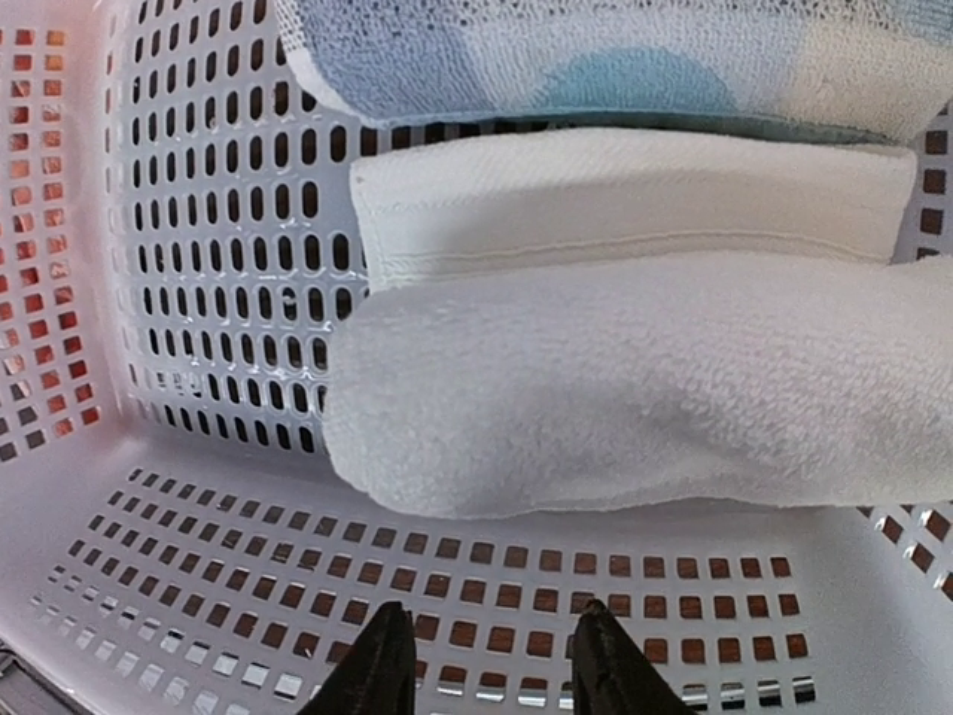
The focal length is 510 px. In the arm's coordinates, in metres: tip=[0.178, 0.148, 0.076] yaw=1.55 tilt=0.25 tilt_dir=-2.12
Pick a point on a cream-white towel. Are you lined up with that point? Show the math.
Cream-white towel: pixel (487, 204)
Spot straight below the gripper: (534, 476)
Error right in the picture ≈ -0.009 m
Error up in the picture ≈ 0.080 m
Picture right, in the arm's axes = (cos(yaw), sin(yaw)) = (cos(1.55), sin(1.55)) = (0.021, 1.000)
Picture up, in the arm's axes = (-sin(yaw), cos(yaw)) = (-1.000, 0.021)
Move = error right · picture right + error up · picture up = -0.009 · (0.021, 1.000) + 0.080 · (-1.000, 0.021) = (-0.080, -0.007) m
Target = tip + move = (0.178, 0.148) + (-0.080, -0.007) = (0.098, 0.141) m
Length of the move = √((-0.080)² + (-0.007)²) = 0.080 m
Lined up (within 0.02 m)? 0.080 ≥ 0.02, so no
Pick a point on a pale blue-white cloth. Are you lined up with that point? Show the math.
Pale blue-white cloth: pixel (815, 70)
Spot straight below the gripper: (534, 476)
Error right in the picture ≈ 0.059 m
Error up in the picture ≈ 0.108 m
Picture right, in the arm's axes = (cos(yaw), sin(yaw)) = (cos(1.55), sin(1.55)) = (0.021, 1.000)
Picture up, in the arm's axes = (-sin(yaw), cos(yaw)) = (-1.000, 0.021)
Move = error right · picture right + error up · picture up = 0.059 · (0.021, 1.000) + 0.108 · (-1.000, 0.021) = (-0.107, 0.061) m
Target = tip + move = (0.178, 0.148) + (-0.107, 0.061) = (0.071, 0.209) m
Length of the move = √((-0.107)² + 0.061²) = 0.123 m
Lined up (within 0.02 m)? 0.123 ≥ 0.02, so no
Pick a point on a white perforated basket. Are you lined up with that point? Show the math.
White perforated basket: pixel (194, 566)
Spot straight below the gripper: (534, 476)
Error right in the picture ≈ -0.101 m
Error up in the picture ≈ -0.022 m
Picture right, in the arm's axes = (cos(yaw), sin(yaw)) = (cos(1.55), sin(1.55)) = (0.021, 1.000)
Picture up, in the arm's axes = (-sin(yaw), cos(yaw)) = (-1.000, 0.021)
Move = error right · picture right + error up · picture up = -0.101 · (0.021, 1.000) + (-0.022) · (-1.000, 0.021) = (0.020, -0.101) m
Target = tip + move = (0.178, 0.148) + (0.020, -0.101) = (0.198, 0.047) m
Length of the move = √(0.020² + (-0.101)²) = 0.103 m
Lined up (within 0.02 m)? 0.103 ≥ 0.02, so no
